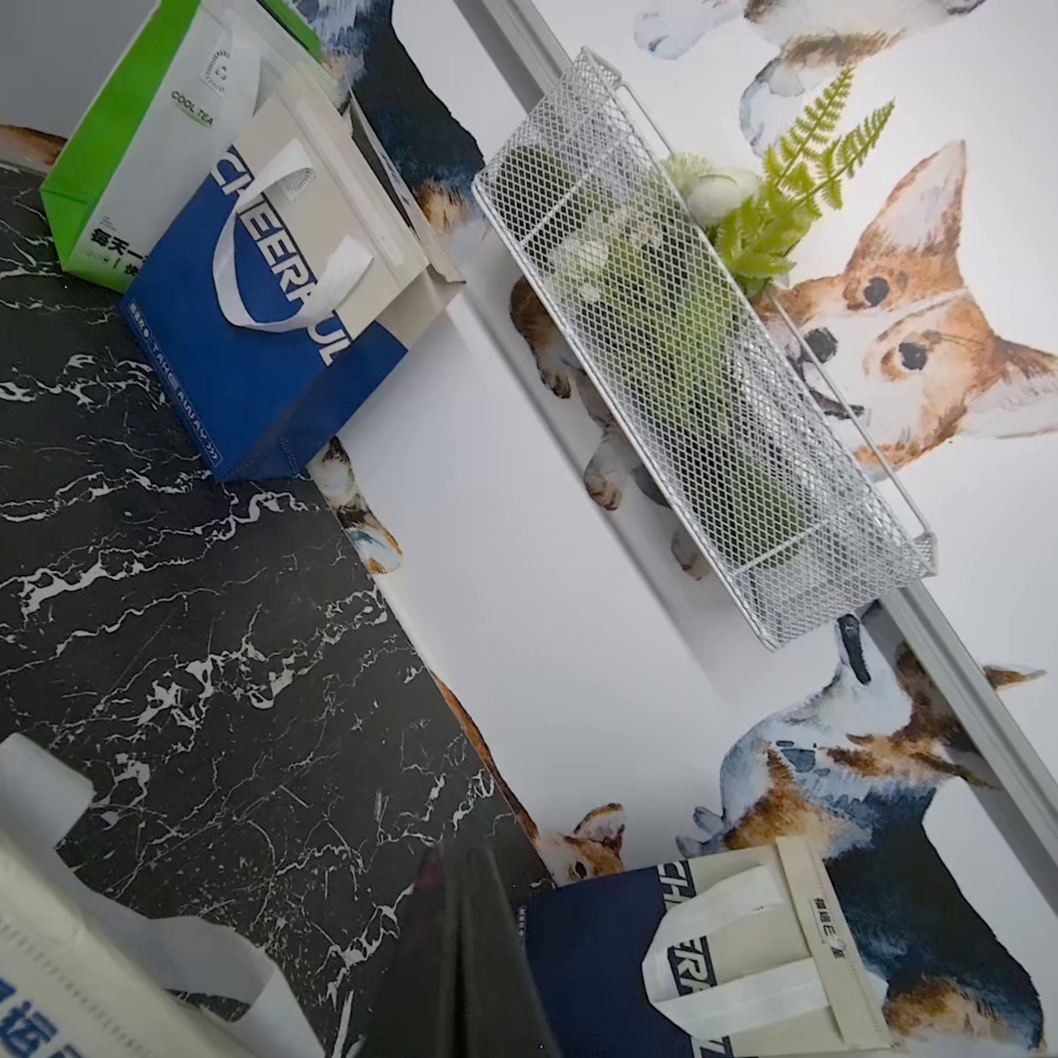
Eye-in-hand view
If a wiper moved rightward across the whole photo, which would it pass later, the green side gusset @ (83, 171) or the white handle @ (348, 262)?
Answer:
The white handle
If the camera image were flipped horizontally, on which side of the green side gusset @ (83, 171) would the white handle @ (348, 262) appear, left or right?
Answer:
Left
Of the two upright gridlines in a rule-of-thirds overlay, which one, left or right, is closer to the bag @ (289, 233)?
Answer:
Left
